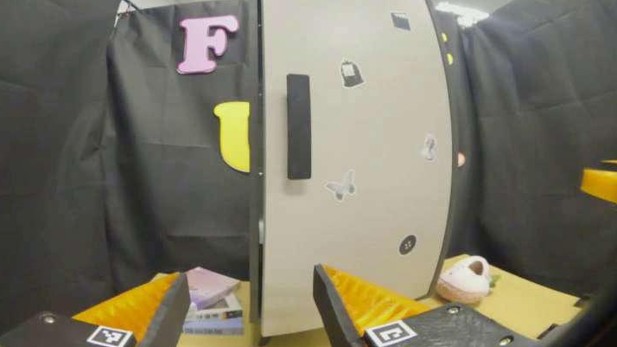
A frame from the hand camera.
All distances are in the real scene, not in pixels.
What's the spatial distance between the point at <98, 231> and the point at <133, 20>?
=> 1202 mm
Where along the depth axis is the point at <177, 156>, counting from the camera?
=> 1020 mm
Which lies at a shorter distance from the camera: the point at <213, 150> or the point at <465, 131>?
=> The point at <213, 150>
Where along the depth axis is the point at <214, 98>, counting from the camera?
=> 1073 mm
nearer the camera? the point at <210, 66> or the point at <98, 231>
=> The point at <98, 231>
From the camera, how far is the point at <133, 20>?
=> 987 mm
